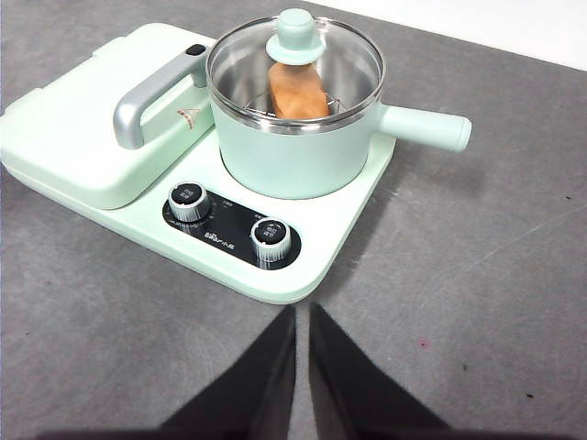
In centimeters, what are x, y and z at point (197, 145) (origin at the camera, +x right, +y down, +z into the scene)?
(-10.7, -7.7, 43.1)

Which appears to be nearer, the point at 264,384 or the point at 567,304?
the point at 264,384

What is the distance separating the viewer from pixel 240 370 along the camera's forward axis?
0.275 feet

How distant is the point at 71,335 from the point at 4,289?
8.9 cm

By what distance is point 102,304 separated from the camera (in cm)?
37.9

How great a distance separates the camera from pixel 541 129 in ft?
1.79

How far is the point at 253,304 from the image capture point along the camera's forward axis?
15.04 inches

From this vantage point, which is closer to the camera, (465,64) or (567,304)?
(567,304)

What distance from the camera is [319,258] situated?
1.147 feet

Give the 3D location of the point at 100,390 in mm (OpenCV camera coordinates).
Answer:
(-160, 138, 332)

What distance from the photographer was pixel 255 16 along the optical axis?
2.370ft

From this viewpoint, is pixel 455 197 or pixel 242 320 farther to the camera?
pixel 455 197

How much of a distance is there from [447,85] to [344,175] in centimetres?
31.8

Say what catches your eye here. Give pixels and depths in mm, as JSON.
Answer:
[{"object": "potato", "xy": [298, 91], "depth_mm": 361}]

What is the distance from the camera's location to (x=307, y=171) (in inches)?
14.22

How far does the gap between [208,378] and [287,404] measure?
0.26 m

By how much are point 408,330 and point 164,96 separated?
319 millimetres

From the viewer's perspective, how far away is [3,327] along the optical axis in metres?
0.36
